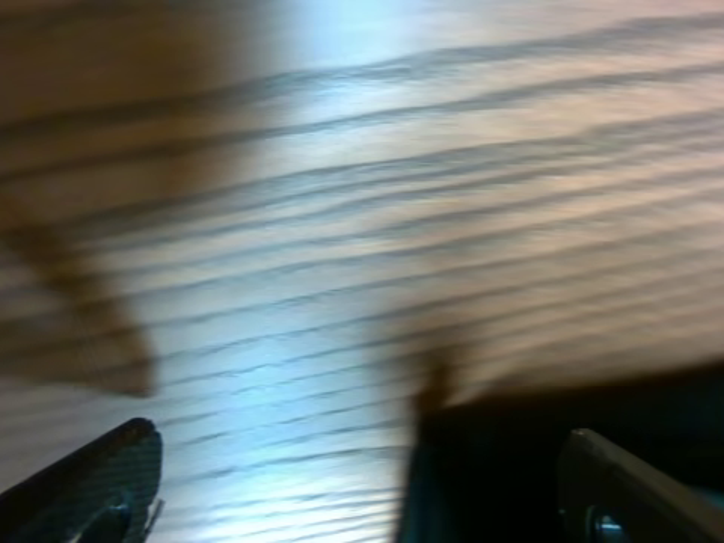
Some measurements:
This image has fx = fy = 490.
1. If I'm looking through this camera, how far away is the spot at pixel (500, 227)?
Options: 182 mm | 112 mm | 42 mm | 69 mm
112 mm
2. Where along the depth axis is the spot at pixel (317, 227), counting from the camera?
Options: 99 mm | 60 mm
99 mm
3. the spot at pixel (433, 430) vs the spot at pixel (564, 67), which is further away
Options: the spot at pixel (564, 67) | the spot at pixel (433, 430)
the spot at pixel (433, 430)
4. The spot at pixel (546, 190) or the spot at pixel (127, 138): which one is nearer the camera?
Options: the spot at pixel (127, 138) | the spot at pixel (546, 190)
the spot at pixel (127, 138)
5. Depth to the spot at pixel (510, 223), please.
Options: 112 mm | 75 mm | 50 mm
112 mm
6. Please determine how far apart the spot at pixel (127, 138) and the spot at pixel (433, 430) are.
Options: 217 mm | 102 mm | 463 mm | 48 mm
102 mm
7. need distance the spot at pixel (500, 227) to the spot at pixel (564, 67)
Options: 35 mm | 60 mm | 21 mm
35 mm
